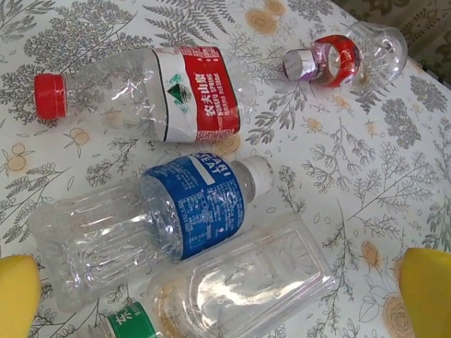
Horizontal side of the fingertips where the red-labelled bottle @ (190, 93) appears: left
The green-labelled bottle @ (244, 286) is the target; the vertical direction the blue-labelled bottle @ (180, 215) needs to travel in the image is down.
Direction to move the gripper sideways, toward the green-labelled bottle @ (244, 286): right.
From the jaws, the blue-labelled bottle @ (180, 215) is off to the left as seen in the photo.
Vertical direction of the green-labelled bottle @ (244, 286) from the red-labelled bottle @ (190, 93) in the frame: down
